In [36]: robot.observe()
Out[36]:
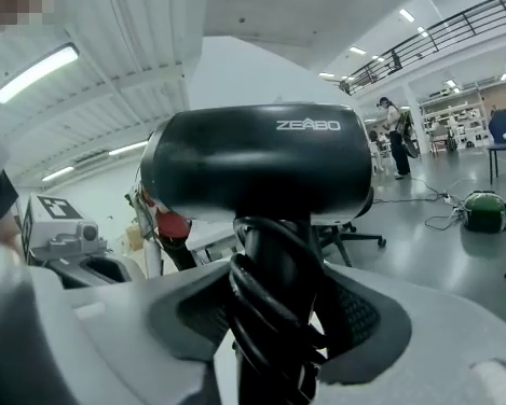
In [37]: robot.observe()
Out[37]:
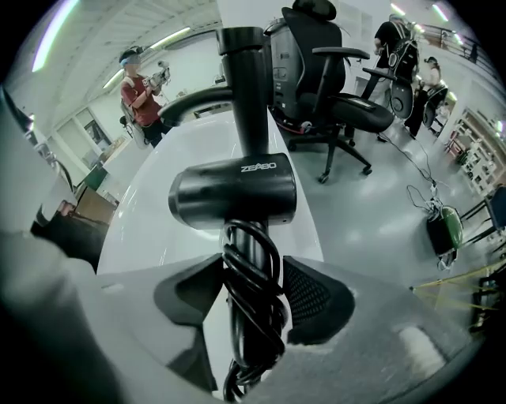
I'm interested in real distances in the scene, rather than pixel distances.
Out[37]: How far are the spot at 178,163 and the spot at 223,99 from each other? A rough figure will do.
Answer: 1 ft
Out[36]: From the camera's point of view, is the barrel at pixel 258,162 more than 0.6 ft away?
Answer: no
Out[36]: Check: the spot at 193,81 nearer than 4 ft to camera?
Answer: no
